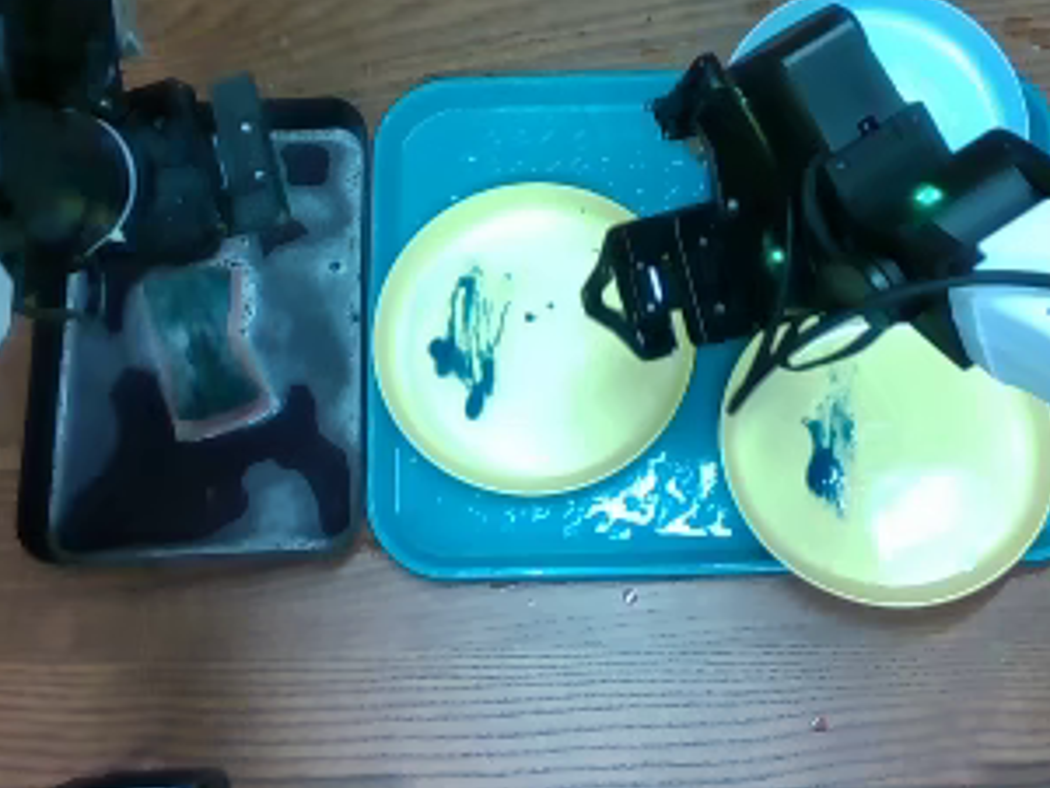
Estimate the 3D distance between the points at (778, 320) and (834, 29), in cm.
16.9
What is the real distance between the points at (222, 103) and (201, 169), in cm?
4.1
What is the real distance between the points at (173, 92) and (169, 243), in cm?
6.2
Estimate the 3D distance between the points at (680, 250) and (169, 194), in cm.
23.3
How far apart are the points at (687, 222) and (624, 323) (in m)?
0.076
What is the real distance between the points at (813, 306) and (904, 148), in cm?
10.4
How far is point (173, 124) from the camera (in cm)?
65.3
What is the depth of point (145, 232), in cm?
65.2
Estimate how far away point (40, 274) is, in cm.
65.8
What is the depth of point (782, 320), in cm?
76.2
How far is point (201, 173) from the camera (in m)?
0.650
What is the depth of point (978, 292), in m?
0.568
